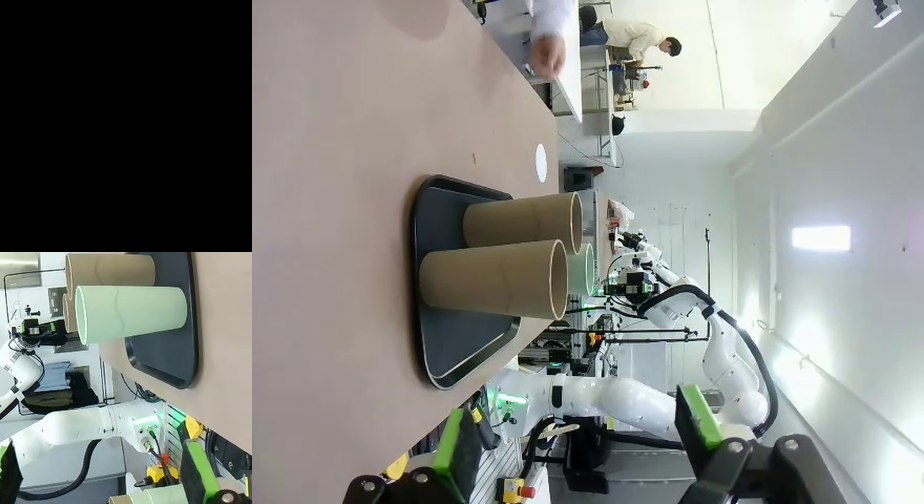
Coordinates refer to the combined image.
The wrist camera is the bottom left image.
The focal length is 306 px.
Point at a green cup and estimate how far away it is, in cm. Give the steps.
Position in the image: (130, 314)
Endpoints: (131, 286), (131, 335)
Apparent size = 335 - 286 = 49 px
Physical size ≈ 7.2 cm
Distance from the camera = focal length * physical size / apparent size = 306 * 7.2 / 49 = 45.0 cm
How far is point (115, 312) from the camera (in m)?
0.413
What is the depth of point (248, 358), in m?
0.319
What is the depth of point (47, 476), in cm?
434.3
